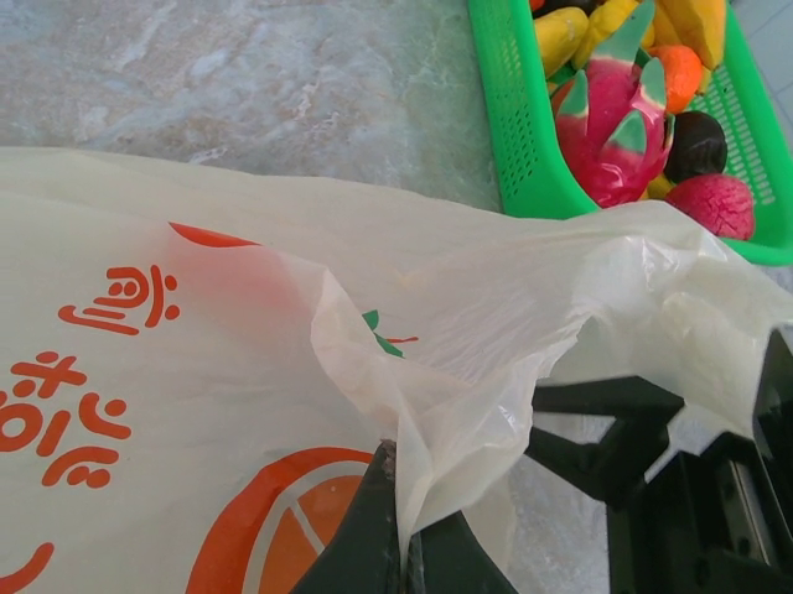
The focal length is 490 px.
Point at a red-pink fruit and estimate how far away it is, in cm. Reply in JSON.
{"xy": [716, 198], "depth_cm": 35.8}
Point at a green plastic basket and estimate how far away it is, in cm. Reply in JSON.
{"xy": [538, 185], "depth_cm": 31.1}
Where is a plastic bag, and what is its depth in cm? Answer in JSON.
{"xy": [285, 359], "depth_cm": 26.6}
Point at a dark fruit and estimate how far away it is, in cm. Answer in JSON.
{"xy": [698, 154], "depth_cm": 40.3}
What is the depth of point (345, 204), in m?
0.31
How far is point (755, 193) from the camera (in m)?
0.41
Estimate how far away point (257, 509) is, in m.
0.23
